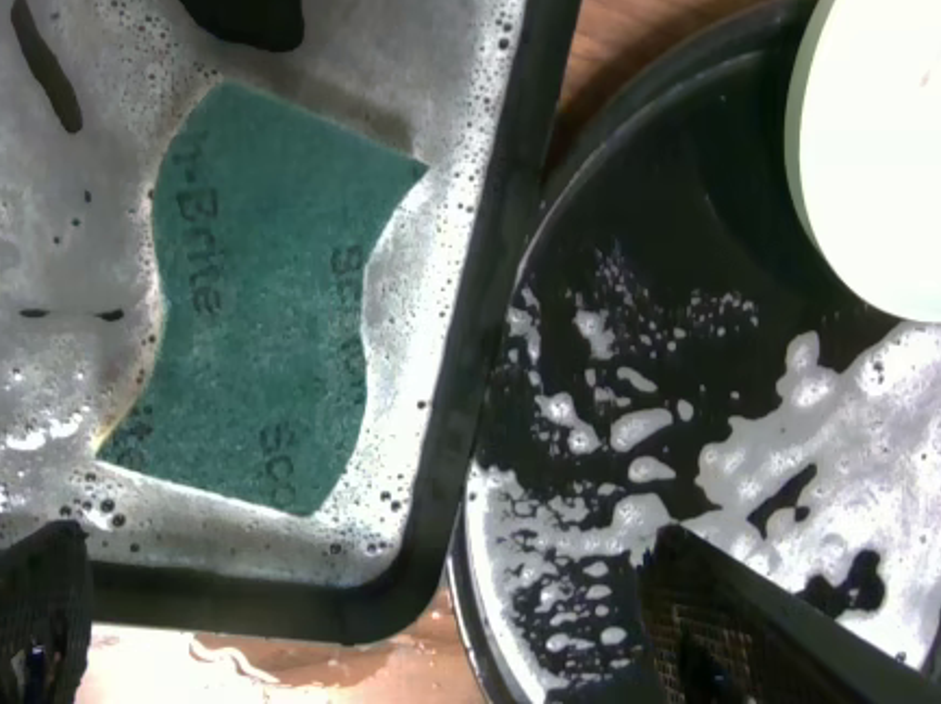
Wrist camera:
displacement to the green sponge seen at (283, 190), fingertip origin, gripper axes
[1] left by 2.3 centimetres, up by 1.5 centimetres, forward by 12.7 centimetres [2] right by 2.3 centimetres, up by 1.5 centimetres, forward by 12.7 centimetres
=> 1
